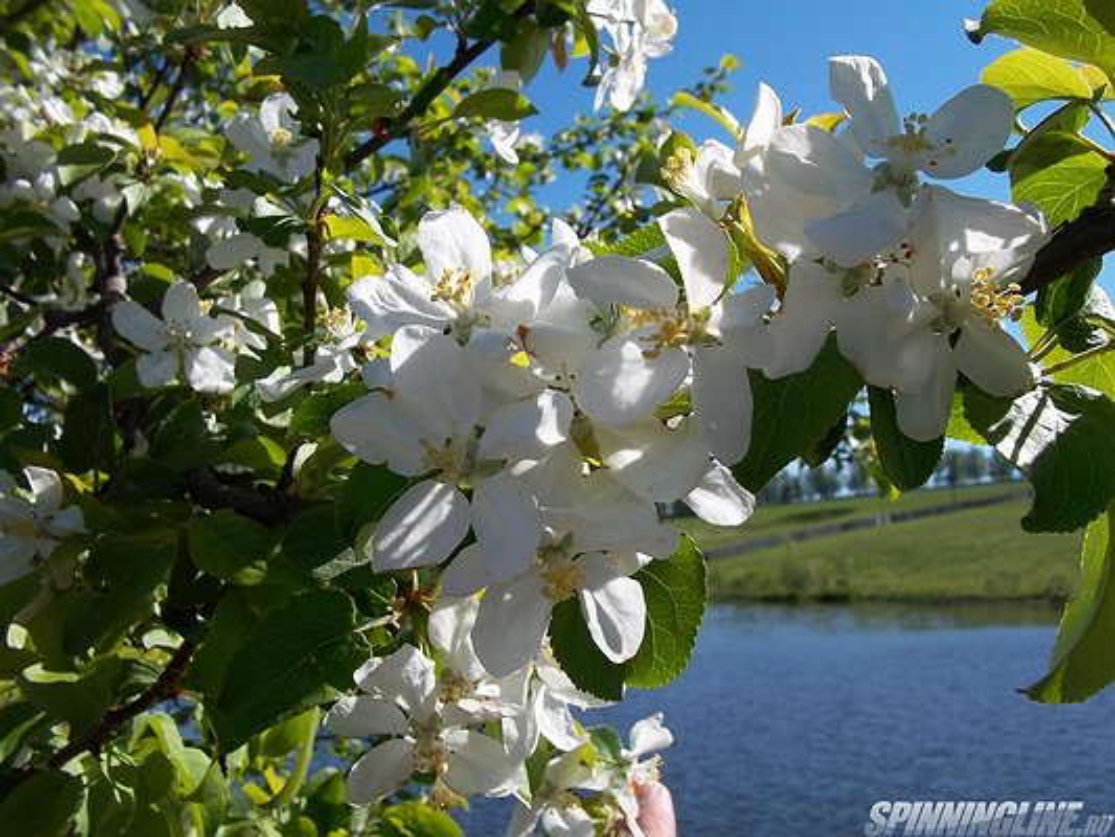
For my lab report, what is the width of the apple blossom cluster at pixel 883,237? [inches] 3.5 in
Which of these two is further from the camera: the apple blossom cluster at pixel 883,237, the green leaf at pixel 287,664? The green leaf
Between the green leaf at pixel 287,664 and the brown branch at pixel 126,710, what's the distance? [inches] 6.3 in
